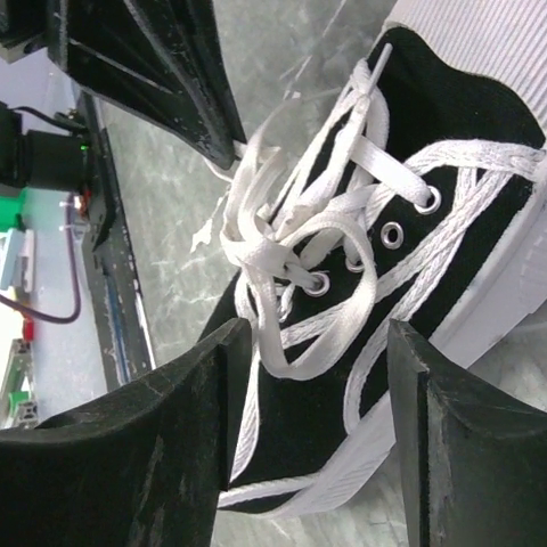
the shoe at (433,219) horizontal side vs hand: right
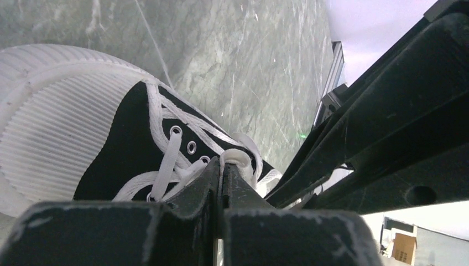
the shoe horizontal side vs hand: left
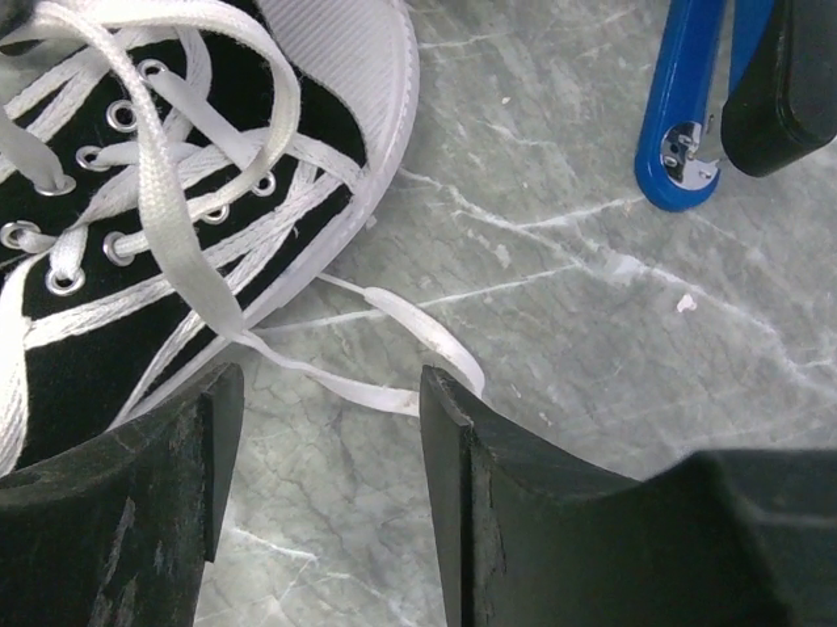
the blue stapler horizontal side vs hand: right
